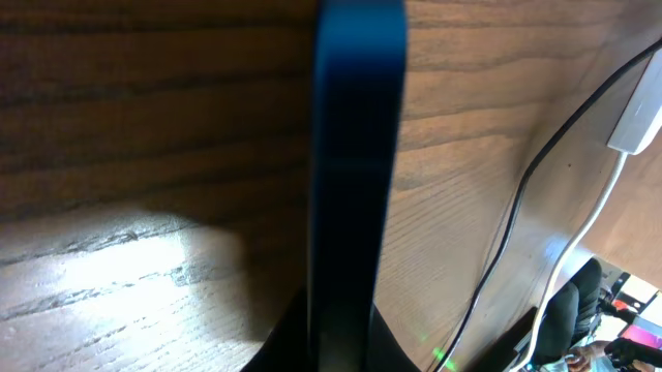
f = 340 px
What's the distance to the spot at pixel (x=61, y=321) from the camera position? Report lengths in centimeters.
8
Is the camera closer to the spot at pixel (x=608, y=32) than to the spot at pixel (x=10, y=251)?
No.
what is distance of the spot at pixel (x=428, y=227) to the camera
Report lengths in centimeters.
18
